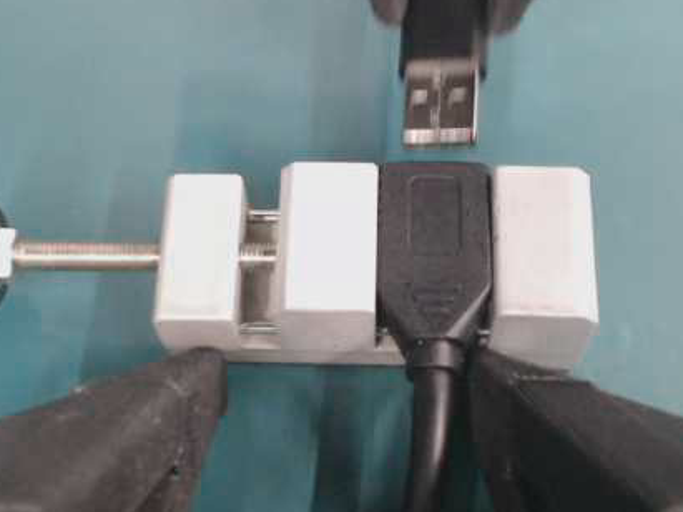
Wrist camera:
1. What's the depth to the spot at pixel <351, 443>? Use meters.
0.156 meters
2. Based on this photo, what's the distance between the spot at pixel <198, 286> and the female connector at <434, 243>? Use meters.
0.034 meters
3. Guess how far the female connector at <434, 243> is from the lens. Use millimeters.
148 millimeters
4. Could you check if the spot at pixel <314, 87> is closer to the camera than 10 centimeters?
no
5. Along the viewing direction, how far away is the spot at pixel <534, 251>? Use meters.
0.146 meters
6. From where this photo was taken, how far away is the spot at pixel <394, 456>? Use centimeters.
15.5 centimeters
